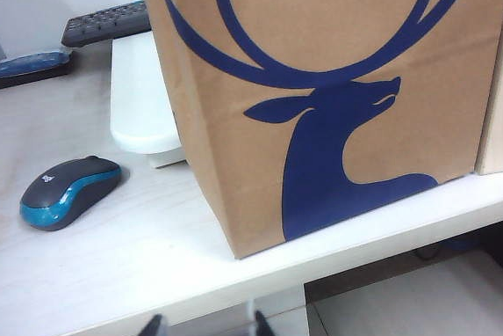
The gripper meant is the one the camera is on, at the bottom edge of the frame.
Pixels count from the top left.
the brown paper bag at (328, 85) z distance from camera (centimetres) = 23.7
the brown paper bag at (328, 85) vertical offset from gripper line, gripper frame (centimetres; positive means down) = -0.6
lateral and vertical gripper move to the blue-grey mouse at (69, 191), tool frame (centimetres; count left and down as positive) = (+14.8, +10.7)
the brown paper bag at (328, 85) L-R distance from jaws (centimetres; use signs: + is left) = -5.5
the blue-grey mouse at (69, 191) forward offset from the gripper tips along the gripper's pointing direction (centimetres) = 22.6
